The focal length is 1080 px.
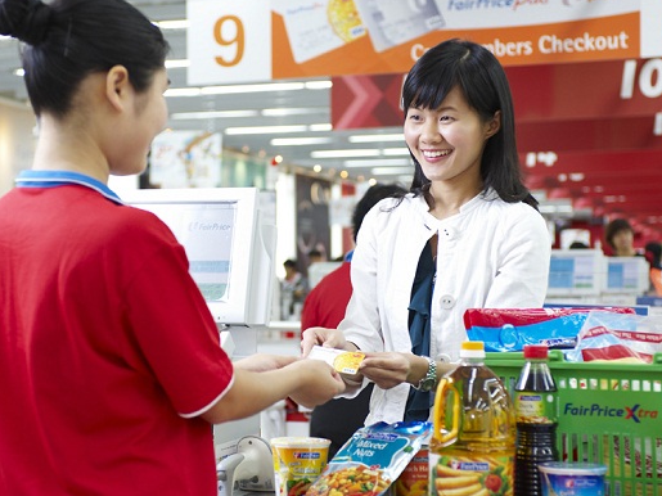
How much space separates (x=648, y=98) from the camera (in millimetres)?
7701

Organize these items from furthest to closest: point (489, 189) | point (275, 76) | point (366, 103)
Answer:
point (366, 103), point (275, 76), point (489, 189)

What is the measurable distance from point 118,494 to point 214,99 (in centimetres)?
1567

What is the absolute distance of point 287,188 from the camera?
87.5 ft

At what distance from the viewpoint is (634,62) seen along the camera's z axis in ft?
25.6

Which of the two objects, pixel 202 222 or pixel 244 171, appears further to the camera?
pixel 244 171

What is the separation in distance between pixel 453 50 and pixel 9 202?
112cm

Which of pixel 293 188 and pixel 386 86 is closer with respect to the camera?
pixel 386 86

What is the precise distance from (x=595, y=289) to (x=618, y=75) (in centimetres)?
216

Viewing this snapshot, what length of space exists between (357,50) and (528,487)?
4534mm

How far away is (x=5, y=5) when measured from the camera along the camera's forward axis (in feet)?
4.99

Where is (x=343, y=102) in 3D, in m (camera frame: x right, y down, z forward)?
(0.11, -1.20, 8.83)

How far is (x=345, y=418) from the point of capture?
4525 mm

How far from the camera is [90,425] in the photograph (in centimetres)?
146

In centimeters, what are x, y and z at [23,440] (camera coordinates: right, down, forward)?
(-43, 27, 150)

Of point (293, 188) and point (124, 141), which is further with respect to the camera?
point (293, 188)

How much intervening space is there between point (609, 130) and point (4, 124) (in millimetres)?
9975

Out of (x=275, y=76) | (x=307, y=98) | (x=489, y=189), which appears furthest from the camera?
(x=307, y=98)

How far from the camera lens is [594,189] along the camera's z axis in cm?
2431

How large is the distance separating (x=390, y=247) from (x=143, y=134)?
971mm

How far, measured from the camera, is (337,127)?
8736 mm

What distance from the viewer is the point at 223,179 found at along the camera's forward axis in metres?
21.8

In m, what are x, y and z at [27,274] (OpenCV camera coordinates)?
(-0.41, 0.04, 1.46)
